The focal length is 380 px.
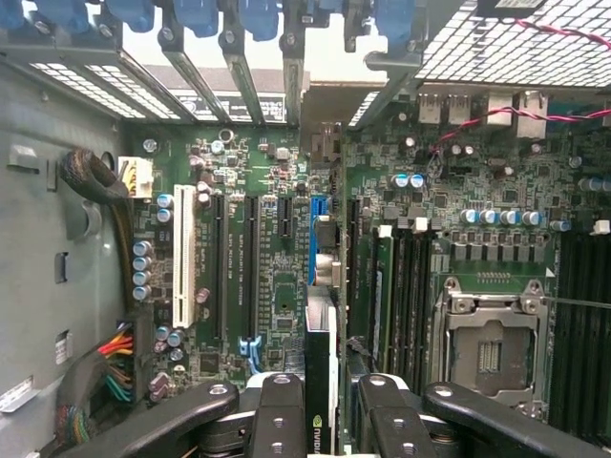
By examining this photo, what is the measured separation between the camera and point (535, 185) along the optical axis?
0.240m

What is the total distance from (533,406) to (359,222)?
169mm

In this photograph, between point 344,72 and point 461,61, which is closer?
point 344,72

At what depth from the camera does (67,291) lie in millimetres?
181

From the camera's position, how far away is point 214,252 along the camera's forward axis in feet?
0.772

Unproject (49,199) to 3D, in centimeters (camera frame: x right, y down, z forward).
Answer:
(-11.4, -1.5, 16.6)

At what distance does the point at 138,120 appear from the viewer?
0.738ft

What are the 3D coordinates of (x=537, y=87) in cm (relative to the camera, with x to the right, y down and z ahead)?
(12.6, -7.9, 20.2)

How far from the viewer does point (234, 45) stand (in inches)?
4.90

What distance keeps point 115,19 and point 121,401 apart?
0.194m

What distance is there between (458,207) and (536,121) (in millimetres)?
64

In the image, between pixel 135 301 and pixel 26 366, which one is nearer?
pixel 26 366

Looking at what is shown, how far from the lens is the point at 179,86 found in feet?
0.546

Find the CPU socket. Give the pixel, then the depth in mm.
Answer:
(487, 347), 243 mm

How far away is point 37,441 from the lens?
0.161m

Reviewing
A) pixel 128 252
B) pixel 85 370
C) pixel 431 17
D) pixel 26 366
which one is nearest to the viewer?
pixel 431 17

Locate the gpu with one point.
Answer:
[322, 383]

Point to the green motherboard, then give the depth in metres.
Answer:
(273, 287), 0.239 metres

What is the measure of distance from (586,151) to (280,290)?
21.7 centimetres

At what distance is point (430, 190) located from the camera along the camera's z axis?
0.238 meters
